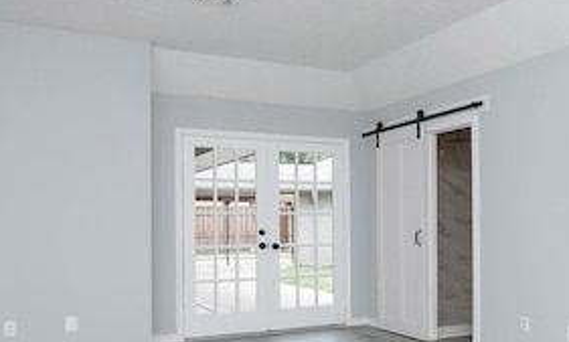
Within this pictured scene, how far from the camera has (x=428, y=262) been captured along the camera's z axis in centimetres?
572

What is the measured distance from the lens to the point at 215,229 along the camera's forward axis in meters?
6.12

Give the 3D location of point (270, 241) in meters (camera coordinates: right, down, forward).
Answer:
(-0.14, 0.77, 6.32)

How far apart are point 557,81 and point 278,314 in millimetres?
3594

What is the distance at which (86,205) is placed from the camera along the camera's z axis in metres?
5.07

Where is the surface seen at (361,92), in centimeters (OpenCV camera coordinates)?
(86, -85, 659)

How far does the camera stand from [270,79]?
6.21 metres

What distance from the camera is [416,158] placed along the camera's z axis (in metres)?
5.98

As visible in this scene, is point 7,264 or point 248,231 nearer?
point 7,264

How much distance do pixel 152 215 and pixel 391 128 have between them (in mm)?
2623

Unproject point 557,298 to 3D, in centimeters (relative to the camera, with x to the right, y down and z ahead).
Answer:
(207, 97, 431)

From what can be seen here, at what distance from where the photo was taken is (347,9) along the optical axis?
460 cm

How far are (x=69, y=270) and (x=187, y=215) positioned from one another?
1.37 metres

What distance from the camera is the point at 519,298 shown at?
15.3 ft

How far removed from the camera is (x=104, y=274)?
506cm

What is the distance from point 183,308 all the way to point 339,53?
2.92 meters

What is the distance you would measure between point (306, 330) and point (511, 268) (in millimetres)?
2398

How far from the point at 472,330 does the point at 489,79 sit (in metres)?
2.33

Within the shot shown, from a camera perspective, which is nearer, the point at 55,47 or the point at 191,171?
the point at 55,47

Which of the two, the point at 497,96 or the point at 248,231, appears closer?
the point at 497,96

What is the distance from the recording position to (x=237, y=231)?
6.22 m
